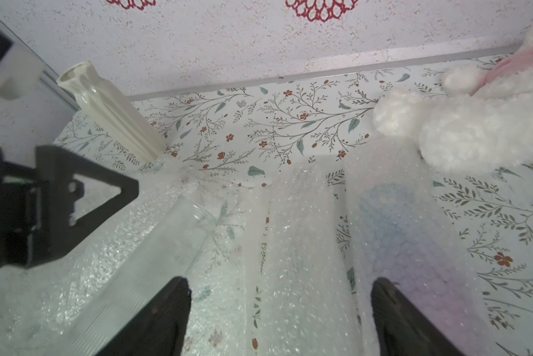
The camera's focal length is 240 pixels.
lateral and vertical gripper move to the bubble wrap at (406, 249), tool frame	0.11 m right, then 0.07 m down.
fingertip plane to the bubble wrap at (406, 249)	0.09 m.
